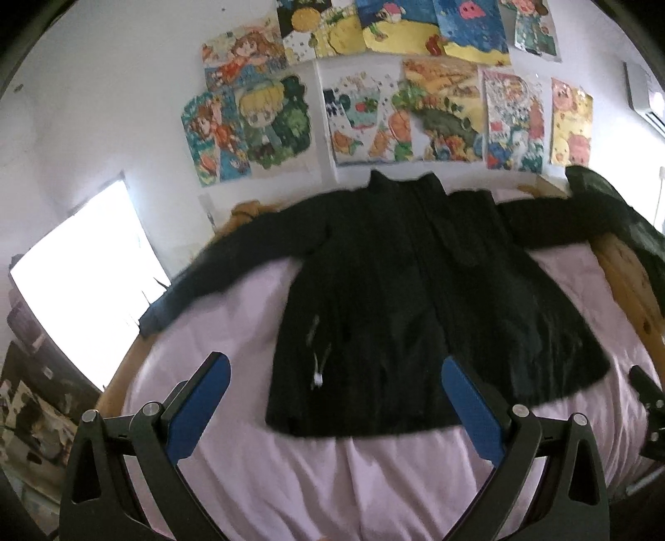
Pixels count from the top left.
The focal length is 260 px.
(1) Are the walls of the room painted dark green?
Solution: No, they're white.
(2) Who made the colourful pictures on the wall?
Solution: Can't tell from the photo.
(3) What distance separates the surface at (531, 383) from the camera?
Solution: 8.3 inches
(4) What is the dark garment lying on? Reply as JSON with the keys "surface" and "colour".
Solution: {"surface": "bed", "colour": "pale pink"}
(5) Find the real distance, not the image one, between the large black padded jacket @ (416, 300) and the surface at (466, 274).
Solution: 5.3 inches
